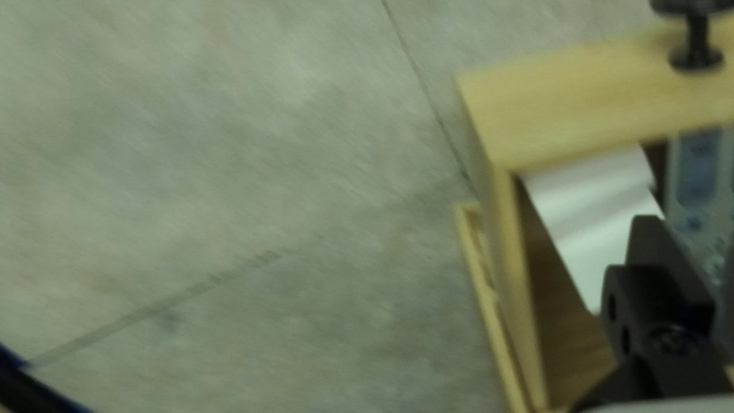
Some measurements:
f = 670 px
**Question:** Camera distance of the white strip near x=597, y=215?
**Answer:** around 9.1 in

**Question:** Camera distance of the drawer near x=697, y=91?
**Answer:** around 7.9 in

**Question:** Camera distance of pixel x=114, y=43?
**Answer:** around 12.9 in

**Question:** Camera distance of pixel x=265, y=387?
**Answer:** around 18.6 in

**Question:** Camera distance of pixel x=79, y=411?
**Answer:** around 18.5 in

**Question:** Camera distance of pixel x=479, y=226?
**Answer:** around 15.0 in

